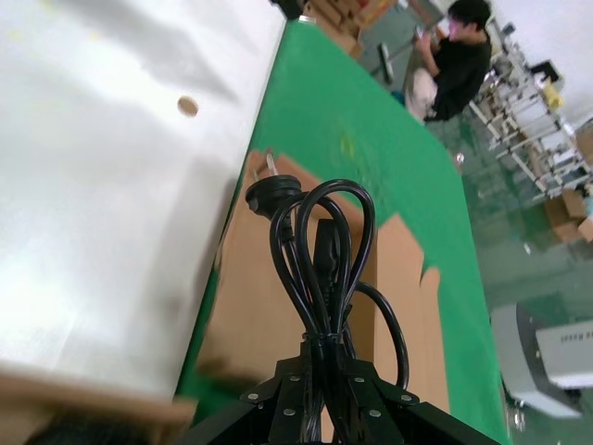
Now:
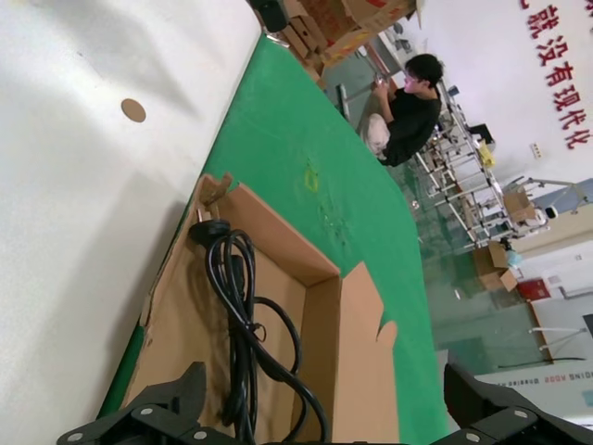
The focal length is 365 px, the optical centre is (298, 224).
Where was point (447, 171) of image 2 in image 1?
[507, 119]
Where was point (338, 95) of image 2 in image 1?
[380, 56]
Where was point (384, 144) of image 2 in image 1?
[432, 99]
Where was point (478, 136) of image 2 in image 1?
[541, 75]
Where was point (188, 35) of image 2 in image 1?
[223, 32]
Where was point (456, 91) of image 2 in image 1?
[511, 29]
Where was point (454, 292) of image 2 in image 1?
[524, 246]
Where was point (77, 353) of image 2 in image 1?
[173, 291]
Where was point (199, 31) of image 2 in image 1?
[232, 26]
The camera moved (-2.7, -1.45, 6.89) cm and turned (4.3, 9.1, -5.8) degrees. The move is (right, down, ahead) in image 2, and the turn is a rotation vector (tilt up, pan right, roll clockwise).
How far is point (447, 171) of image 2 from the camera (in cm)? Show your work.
Same point in image 1: (507, 119)
Lens distortion: small
Corrected for the turn = (507, 119) rotated by (-4.3, -9.1, 5.8) degrees = (441, 171)
Disparity in x = 441 - 447 = -6 px, too small to triangulate
Depth ≈ 453.6 cm
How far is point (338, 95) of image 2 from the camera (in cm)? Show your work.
Same point in image 1: (380, 56)
Lens distortion: small
Corrected for the turn = (380, 56) rotated by (-4.3, -9.1, 5.8) degrees = (333, 98)
Disparity in x = 333 - 338 = -5 px, too small to triangulate
Depth ≈ 346.5 cm
